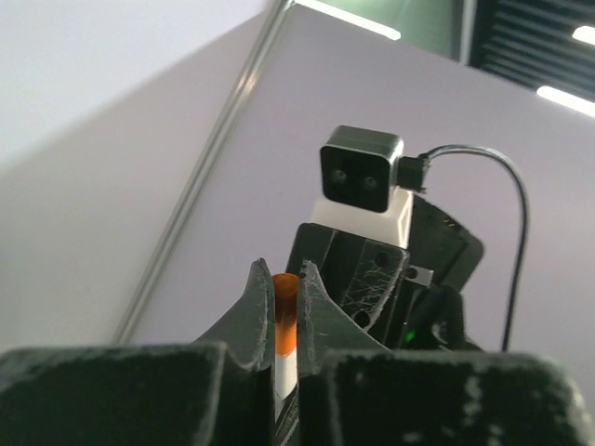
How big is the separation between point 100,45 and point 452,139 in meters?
0.59

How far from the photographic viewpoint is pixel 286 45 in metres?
0.84

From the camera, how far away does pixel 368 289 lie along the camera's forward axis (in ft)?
0.62

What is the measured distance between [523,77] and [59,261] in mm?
3220

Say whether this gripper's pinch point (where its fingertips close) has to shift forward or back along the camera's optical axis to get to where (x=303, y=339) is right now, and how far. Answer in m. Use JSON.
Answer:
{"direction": "back", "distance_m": 0.066}

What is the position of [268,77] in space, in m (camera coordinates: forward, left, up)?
(0.855, 0.063, 0.312)

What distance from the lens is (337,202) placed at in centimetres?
23.2

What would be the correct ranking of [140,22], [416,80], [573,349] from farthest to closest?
1. [416,80]
2. [573,349]
3. [140,22]

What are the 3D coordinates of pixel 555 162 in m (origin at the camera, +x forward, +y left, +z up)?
(0.660, -0.427, 0.101)

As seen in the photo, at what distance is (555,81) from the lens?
9.132ft

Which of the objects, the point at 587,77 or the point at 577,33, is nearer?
the point at 577,33

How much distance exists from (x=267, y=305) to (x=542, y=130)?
28.57 inches

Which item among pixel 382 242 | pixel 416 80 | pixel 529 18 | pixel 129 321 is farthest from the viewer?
pixel 529 18

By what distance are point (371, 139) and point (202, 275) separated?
748 mm

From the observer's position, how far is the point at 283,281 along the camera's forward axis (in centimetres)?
12.3

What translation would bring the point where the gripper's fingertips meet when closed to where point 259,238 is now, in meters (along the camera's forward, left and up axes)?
(0.707, 0.078, -0.015)

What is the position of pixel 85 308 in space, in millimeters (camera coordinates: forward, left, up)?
(799, 428, -172)

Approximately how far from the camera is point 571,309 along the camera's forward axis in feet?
2.12

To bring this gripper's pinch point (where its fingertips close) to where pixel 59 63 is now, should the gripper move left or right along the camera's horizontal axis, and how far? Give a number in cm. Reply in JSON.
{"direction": "left", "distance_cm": 30.9}

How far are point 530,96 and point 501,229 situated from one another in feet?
0.76

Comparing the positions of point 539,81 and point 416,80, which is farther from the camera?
point 539,81

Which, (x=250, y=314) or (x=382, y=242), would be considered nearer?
(x=250, y=314)

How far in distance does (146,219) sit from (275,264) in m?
0.28

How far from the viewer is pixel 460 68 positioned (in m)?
0.72

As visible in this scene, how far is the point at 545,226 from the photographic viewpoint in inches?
26.01

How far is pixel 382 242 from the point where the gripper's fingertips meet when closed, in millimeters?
76

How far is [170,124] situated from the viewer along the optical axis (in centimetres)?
74.7
